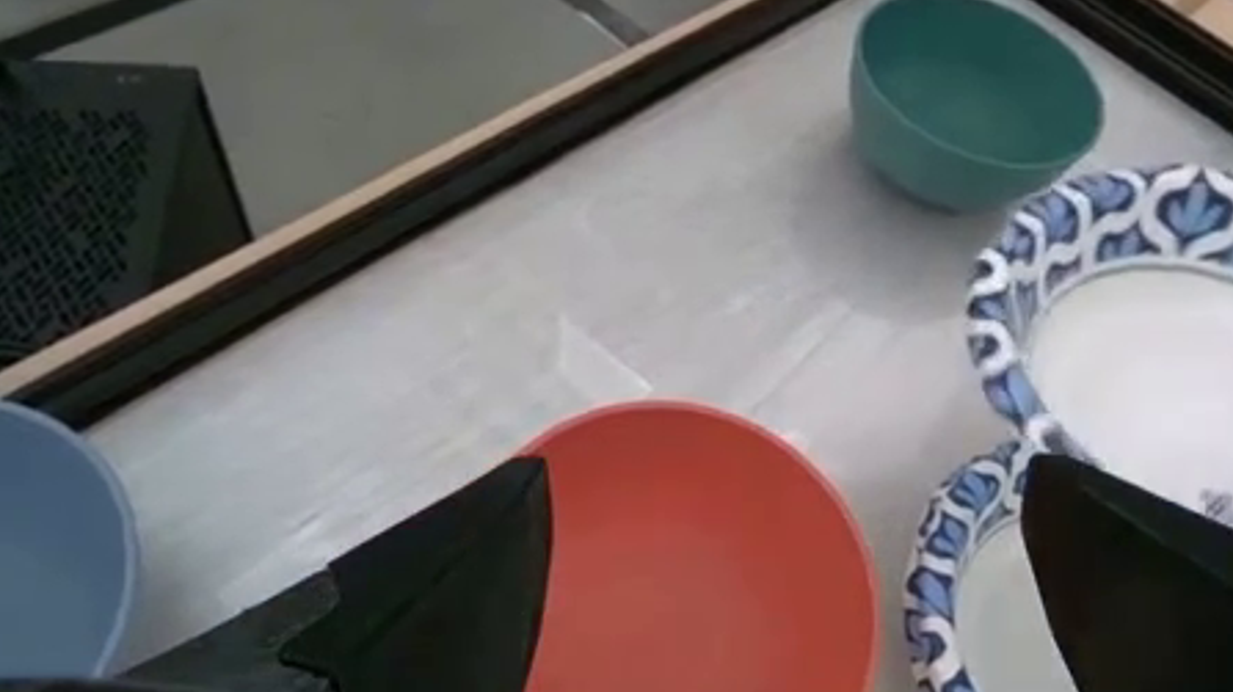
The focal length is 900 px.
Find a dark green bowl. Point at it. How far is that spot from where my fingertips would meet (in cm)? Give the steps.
Where the fingertips would meet: pixel (788, 501), depth ≈ 11.0 cm
Dark green bowl: pixel (977, 100), depth ≈ 60.0 cm
Forward = object depth - fingertip depth = 60.0 - 11.0 = 49.0 cm
Right of the fingertips ≈ 17.3 cm
Down from the fingertips ≈ -18.4 cm
Straight-line distance = √(forward² + right² + down²) = √(49.0² + 17.3² + (-18.4)²) = 55.1 cm
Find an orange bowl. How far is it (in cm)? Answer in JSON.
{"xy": [707, 640], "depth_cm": 36.9}
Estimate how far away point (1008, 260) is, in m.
0.34
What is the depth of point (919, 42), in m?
0.59
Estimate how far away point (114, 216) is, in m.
0.76
